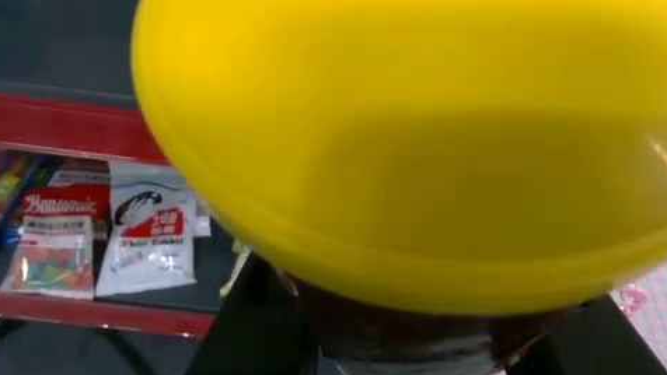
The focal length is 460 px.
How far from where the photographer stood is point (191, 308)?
2.212 feet

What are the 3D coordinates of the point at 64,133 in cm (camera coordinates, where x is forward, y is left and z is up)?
(34.5, 19.0, 3.8)

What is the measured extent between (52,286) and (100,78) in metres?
0.452

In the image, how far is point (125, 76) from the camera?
353mm

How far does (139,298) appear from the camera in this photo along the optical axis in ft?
2.232

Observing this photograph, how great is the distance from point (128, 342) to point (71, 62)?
818mm

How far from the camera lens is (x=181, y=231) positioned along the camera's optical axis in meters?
0.698

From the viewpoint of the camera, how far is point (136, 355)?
101.0 cm

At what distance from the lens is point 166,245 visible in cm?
69.2

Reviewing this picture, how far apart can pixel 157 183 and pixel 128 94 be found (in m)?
0.410

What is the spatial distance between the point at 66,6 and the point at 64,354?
851mm

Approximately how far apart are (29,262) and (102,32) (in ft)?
1.484

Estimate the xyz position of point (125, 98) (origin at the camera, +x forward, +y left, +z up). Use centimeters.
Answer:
(33.7, 14.5, 6.2)

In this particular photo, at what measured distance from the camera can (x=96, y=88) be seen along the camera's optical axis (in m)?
0.343

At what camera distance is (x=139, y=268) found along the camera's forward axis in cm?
68.4

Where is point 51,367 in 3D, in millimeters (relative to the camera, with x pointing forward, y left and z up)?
(1002, 573, -366)

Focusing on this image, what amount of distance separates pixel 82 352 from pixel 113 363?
0.229ft

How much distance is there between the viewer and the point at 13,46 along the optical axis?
37.0cm
